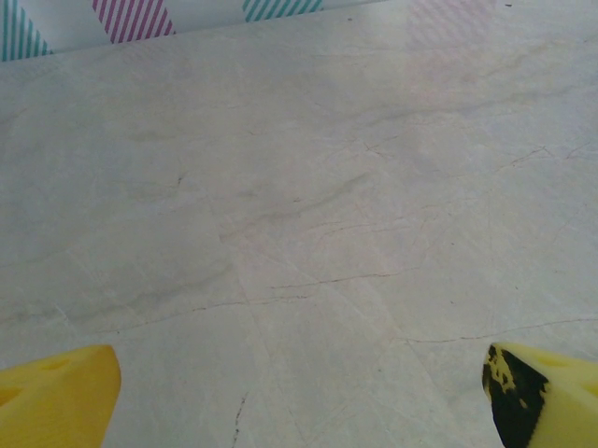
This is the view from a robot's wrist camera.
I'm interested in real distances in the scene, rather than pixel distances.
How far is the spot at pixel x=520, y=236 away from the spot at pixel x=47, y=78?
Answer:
~474 mm
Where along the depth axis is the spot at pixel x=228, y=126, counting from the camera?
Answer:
~279 mm
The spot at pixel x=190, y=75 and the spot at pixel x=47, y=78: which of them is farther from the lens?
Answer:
The spot at pixel x=47, y=78
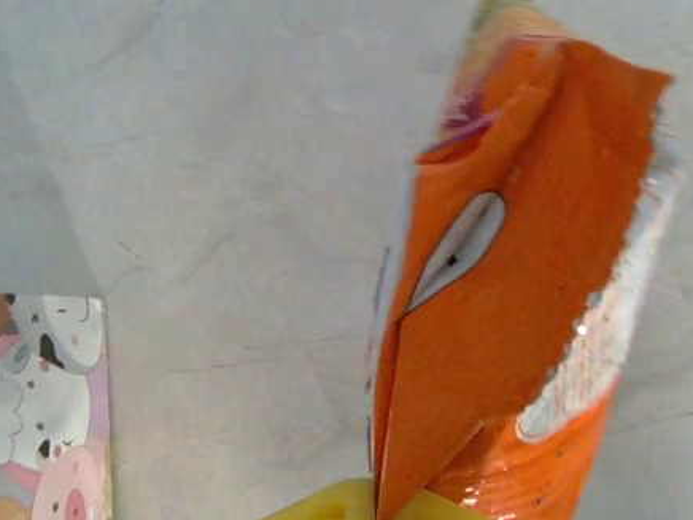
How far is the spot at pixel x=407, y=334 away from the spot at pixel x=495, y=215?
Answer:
~19 mm
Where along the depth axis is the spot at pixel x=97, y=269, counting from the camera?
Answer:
~343 mm
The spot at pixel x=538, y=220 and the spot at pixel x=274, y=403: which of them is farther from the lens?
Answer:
The spot at pixel x=274, y=403
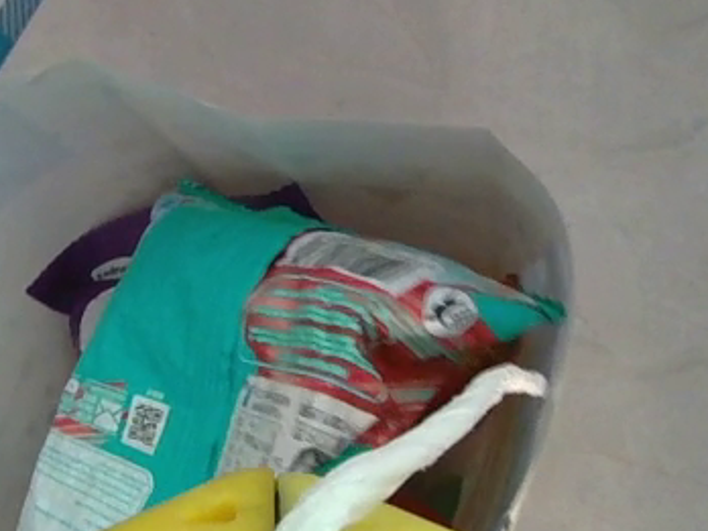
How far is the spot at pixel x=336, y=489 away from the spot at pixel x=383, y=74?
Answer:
~504 mm
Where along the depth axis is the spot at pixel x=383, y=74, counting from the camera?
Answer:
~557 mm
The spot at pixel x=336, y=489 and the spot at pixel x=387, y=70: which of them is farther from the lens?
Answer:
The spot at pixel x=387, y=70
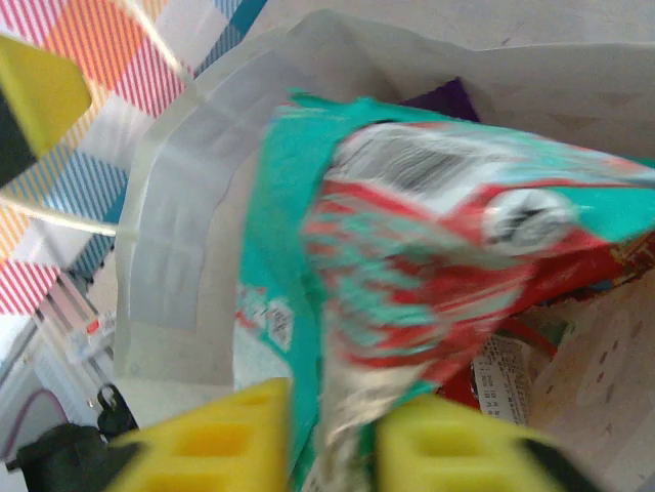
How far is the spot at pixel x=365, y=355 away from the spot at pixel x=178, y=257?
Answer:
~145 mm
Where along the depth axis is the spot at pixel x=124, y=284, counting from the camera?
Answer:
~165 mm
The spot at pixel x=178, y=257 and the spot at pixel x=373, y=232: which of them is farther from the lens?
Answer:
The spot at pixel x=178, y=257
